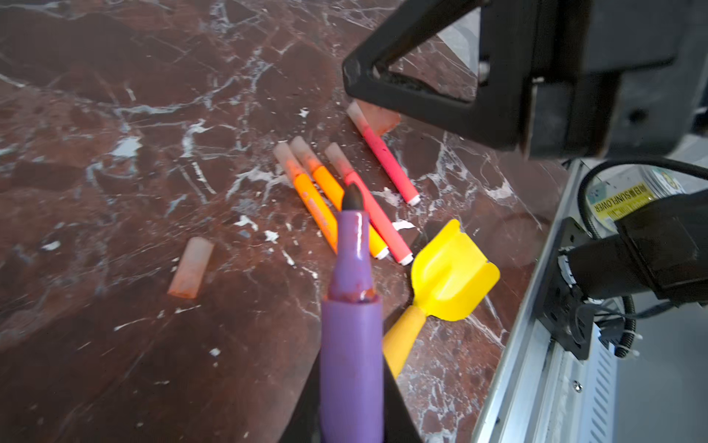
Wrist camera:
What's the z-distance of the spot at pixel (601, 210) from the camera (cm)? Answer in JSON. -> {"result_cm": 41.5}
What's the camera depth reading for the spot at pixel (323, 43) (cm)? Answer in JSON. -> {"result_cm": 34.5}
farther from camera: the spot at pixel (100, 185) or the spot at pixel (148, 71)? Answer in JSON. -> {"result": "spot at pixel (148, 71)"}
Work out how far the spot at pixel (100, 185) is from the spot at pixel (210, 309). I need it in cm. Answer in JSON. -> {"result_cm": 11.3}
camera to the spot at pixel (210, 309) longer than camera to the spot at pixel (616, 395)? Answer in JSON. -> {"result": false}
